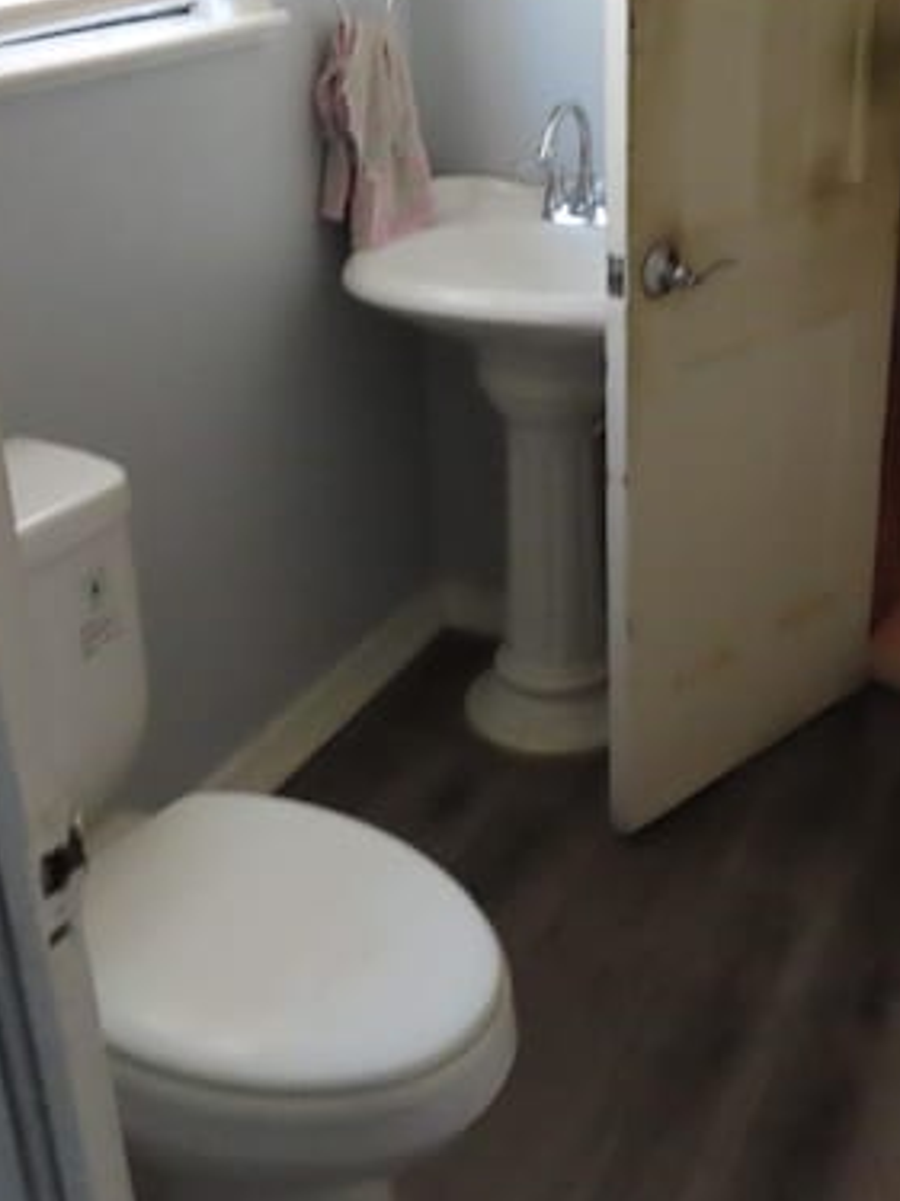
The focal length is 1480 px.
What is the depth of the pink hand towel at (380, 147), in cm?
220.3
